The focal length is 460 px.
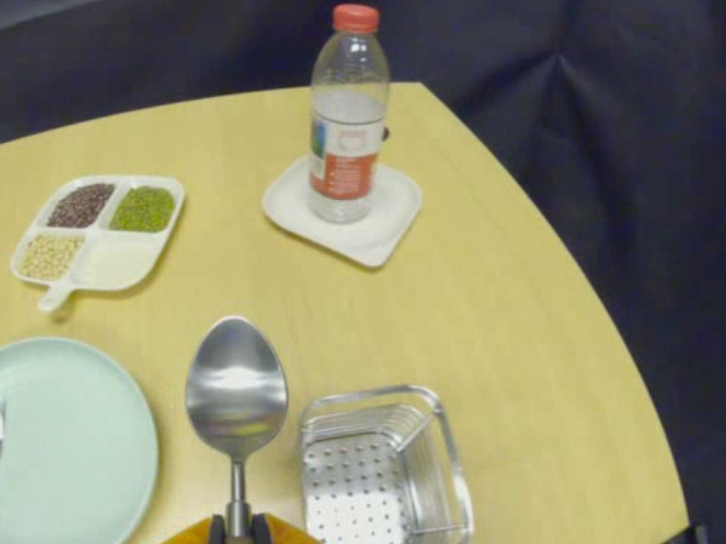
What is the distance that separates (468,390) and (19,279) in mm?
428

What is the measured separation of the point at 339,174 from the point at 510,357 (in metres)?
0.225

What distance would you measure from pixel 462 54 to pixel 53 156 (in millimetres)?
735

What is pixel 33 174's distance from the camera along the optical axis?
476 mm

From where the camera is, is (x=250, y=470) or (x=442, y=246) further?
(x=442, y=246)

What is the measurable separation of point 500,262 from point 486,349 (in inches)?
4.43

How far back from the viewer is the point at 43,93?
0.574m

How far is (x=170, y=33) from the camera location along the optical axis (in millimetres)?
596

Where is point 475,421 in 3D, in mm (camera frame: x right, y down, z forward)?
(88, 123, 320)

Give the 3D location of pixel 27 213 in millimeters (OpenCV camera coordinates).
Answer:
(-376, -90, 425)

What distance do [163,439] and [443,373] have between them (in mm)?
217

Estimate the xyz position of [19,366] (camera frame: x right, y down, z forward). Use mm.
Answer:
(-269, 81, 283)

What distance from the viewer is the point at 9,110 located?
0.562m

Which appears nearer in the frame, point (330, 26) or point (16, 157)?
point (16, 157)

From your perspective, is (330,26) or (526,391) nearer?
(526,391)

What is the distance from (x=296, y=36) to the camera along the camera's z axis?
26.82 inches

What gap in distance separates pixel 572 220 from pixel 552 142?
0.195 metres

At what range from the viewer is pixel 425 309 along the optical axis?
388 mm

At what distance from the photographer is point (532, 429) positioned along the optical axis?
0.320 metres

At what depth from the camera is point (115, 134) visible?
54.5 centimetres

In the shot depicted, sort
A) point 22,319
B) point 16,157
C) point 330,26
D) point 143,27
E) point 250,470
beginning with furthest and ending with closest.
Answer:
point 330,26, point 143,27, point 16,157, point 22,319, point 250,470

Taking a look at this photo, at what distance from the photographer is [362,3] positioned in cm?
66.5

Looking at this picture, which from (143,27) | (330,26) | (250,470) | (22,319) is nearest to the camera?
(250,470)
